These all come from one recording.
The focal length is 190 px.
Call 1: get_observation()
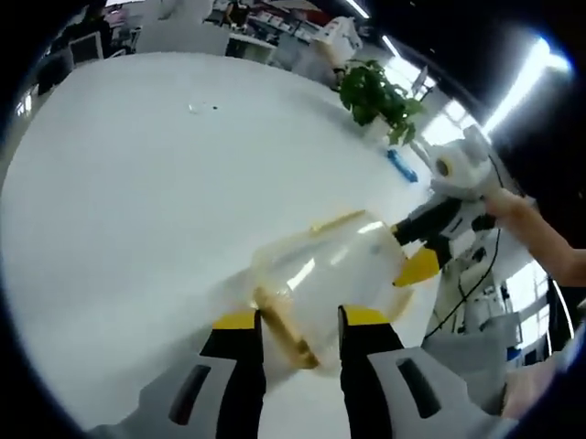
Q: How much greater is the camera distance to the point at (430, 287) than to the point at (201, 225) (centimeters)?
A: 17.5 centimeters
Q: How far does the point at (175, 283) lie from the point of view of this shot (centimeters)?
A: 14.0 centimeters
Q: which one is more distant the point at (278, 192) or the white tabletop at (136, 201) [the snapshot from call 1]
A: the point at (278, 192)
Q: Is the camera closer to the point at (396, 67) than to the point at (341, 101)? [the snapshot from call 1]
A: no
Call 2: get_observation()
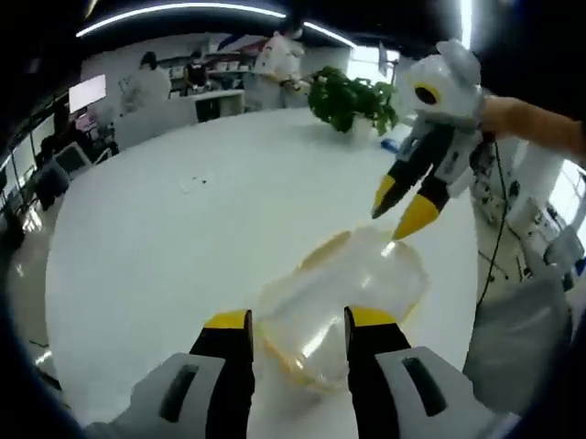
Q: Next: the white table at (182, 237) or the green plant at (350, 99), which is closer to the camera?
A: the white table
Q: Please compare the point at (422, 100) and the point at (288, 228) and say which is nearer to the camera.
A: the point at (422, 100)
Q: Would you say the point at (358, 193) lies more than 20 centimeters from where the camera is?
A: yes
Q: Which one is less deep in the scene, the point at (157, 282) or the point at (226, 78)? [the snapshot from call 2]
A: the point at (157, 282)
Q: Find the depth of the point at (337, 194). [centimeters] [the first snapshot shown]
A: 34.9 centimeters
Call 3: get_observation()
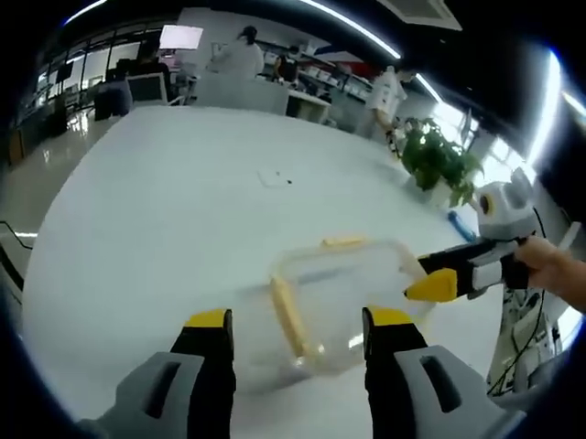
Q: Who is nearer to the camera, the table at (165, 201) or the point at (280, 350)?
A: the point at (280, 350)
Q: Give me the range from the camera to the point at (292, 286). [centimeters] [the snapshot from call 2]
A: 22.8 centimeters
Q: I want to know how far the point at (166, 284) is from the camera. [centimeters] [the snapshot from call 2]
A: 20.7 centimeters
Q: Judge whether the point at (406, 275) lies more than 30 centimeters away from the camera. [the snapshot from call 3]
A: no
